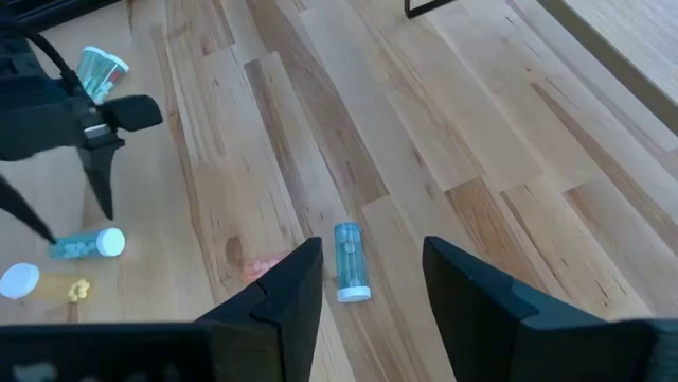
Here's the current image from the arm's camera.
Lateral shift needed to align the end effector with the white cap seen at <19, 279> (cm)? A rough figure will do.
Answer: From here, 27 centimetres to the left.
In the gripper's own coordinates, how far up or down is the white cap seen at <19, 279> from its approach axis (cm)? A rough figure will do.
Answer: Move 10 centimetres down.
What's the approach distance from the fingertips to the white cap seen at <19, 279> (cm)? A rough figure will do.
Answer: Looks like 13 centimetres.
